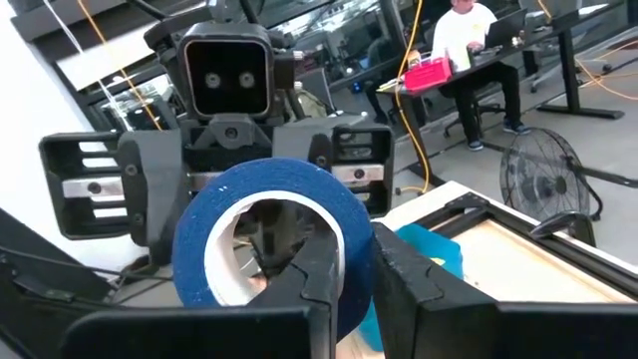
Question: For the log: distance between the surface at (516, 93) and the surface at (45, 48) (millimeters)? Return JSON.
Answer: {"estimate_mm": 4200}

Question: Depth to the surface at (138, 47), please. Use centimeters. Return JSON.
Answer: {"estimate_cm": 302.9}

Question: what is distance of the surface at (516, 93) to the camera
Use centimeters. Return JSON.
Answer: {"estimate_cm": 284.5}

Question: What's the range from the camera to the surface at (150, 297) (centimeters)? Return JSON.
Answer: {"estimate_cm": 266.8}

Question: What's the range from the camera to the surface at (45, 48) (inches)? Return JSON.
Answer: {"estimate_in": 111.4}

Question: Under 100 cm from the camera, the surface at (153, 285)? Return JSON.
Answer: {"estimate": false}

